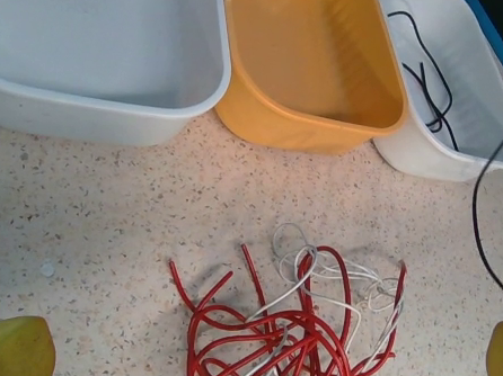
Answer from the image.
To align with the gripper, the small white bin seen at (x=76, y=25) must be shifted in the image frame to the right.
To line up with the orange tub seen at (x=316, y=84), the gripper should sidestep right.
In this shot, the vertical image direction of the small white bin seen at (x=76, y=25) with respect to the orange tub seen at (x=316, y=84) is up.
